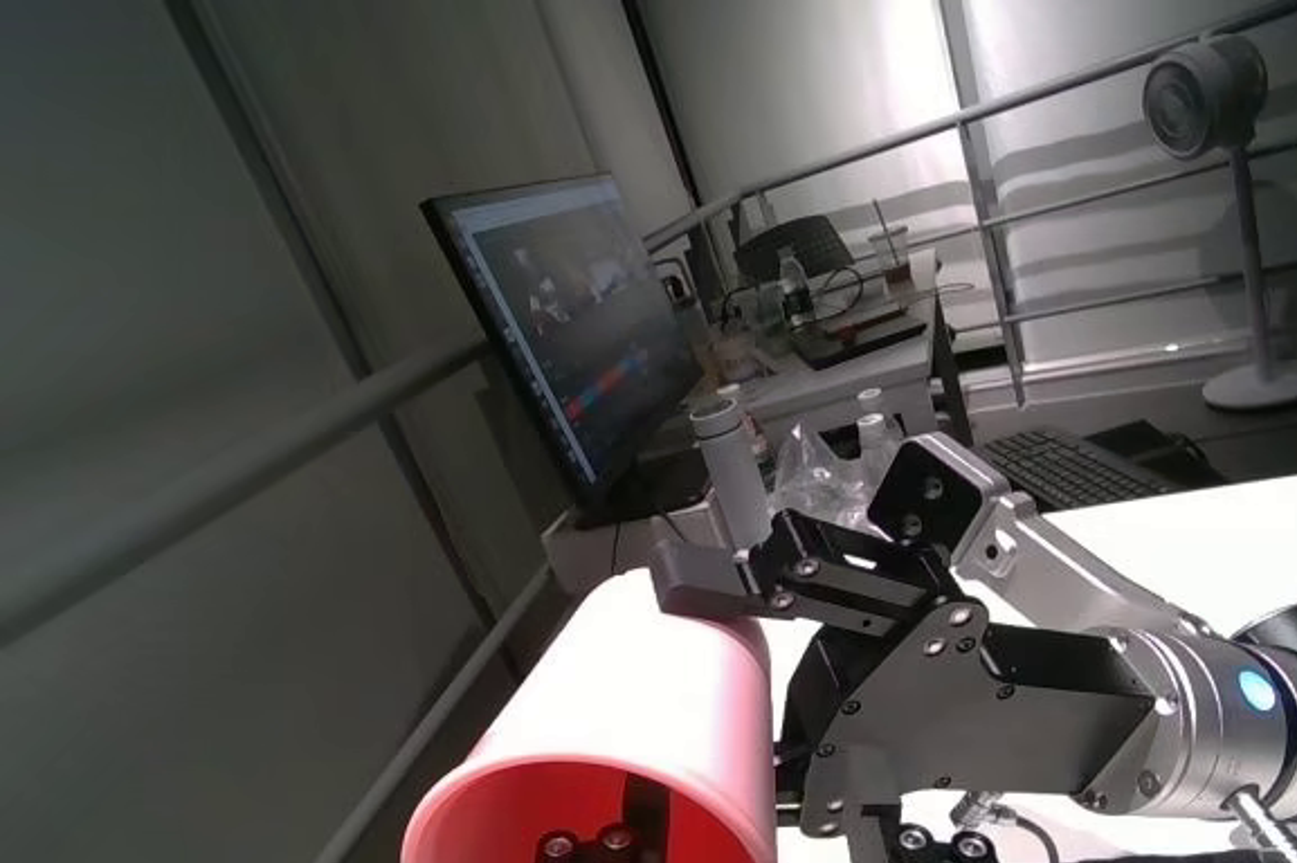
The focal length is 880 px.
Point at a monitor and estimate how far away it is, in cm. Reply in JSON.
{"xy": [565, 315], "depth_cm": 110.7}
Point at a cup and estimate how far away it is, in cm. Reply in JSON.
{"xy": [632, 767], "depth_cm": 13.3}
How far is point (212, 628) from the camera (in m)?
0.964
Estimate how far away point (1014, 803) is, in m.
0.439
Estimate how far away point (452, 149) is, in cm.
173.3
